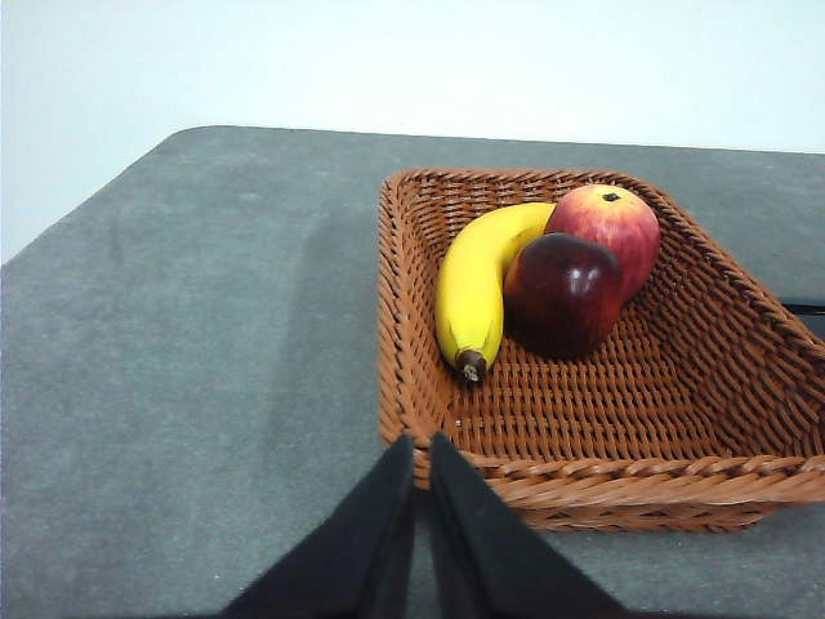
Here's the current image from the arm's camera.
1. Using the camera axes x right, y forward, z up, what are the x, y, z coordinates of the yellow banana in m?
(0.029, 0.314, 0.013)
